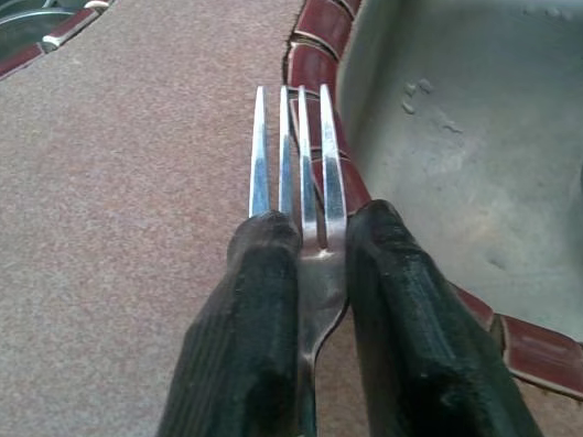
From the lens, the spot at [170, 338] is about 9.8 cm away.
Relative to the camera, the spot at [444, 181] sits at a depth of 29.6 cm.
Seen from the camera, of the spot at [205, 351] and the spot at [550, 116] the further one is the spot at [550, 116].
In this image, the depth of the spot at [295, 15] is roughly 13.2 cm.
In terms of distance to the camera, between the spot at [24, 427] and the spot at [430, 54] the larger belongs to the spot at [430, 54].
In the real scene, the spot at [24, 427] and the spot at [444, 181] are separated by 26.6 cm, point to point.
